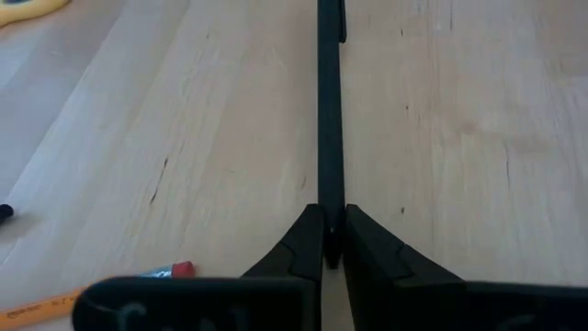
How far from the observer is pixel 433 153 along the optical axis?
122mm

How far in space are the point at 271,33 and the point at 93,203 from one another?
0.123 m

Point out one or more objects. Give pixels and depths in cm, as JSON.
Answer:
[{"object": "pen", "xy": [330, 109], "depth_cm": 13.0}]

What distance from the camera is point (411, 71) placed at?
143mm

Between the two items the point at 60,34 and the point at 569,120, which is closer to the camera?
the point at 569,120

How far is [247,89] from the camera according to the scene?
0.149 m

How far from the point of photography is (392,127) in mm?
130

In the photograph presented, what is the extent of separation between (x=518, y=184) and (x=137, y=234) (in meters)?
0.151

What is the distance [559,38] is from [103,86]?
0.769 ft

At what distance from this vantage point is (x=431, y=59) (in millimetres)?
145

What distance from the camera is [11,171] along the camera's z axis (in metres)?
0.142

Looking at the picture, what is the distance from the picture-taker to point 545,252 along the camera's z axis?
0.330 ft

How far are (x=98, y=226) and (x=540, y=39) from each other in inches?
8.67

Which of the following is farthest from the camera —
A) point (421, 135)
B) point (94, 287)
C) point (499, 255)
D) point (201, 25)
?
point (201, 25)

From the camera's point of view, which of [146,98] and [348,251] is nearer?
[348,251]

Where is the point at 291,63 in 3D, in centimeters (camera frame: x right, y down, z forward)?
(-0.3, -5.4, 15.3)

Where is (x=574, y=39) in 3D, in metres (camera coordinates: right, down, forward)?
(0.132, -0.061, 0.140)

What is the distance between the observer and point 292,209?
11.8 cm
